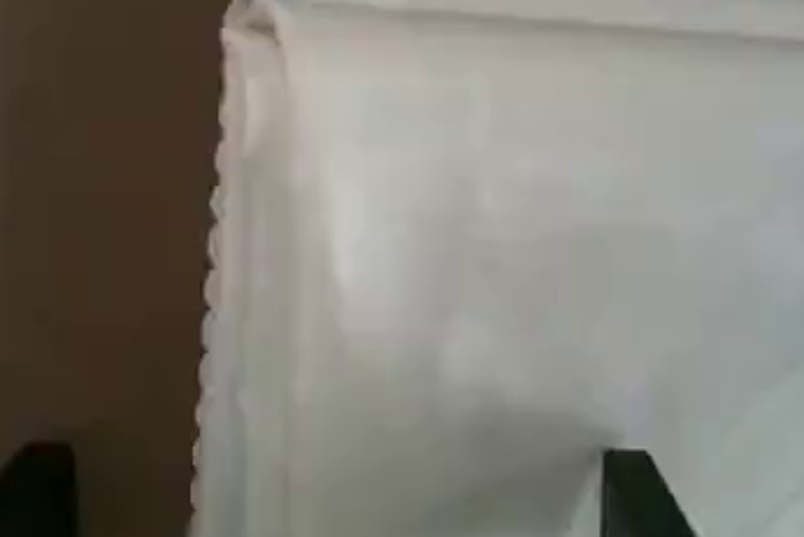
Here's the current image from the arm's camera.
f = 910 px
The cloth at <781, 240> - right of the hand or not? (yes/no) Yes.
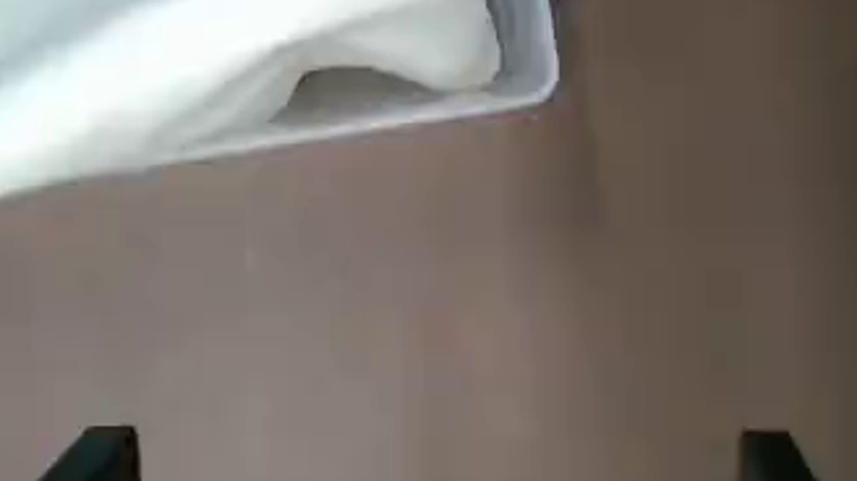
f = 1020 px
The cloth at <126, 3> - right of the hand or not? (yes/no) No.
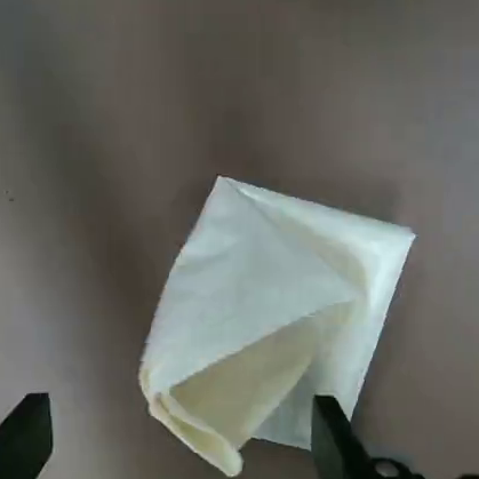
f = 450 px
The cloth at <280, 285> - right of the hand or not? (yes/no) Yes.
